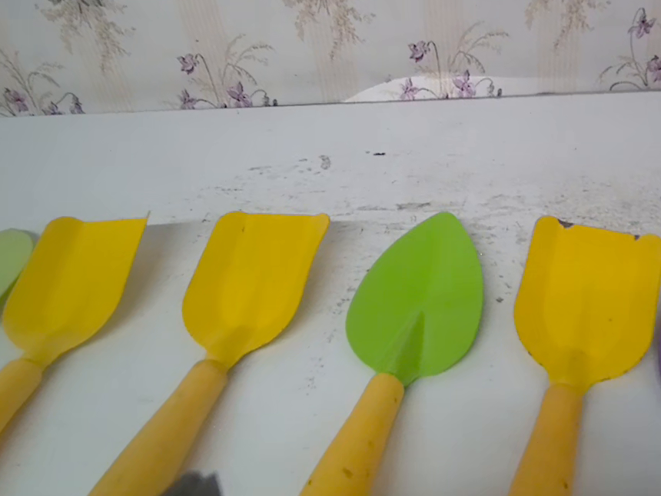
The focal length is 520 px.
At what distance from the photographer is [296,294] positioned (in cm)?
30.3

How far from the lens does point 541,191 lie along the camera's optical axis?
0.34 m

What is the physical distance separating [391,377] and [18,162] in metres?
0.41

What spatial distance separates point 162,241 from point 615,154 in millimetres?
328

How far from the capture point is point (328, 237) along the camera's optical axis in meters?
0.35

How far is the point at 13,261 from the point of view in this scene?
390 millimetres

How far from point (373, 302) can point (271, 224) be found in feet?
0.28

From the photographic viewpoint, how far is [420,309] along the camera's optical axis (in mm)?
280

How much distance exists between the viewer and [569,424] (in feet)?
0.67

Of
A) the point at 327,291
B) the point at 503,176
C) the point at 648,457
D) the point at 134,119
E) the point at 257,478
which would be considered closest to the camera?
the point at 648,457

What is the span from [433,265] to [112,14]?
441mm

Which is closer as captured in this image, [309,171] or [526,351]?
[526,351]

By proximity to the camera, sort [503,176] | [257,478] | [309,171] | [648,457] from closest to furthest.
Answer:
[648,457] < [257,478] < [503,176] < [309,171]

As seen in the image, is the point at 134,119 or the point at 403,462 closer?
the point at 403,462

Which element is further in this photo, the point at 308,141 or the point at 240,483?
the point at 308,141

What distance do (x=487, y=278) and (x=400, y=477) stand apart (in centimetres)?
11.9

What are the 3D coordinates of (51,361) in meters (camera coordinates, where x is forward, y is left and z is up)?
(0.313, 0.138, -0.053)

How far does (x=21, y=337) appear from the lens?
1.071ft

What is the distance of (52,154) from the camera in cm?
50.7

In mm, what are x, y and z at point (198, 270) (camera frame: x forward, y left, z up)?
(324, 71, -11)

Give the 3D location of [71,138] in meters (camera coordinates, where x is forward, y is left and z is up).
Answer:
(0.526, 0.222, 0.094)

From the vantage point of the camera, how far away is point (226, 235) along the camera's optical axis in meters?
0.34

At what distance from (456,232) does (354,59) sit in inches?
11.43
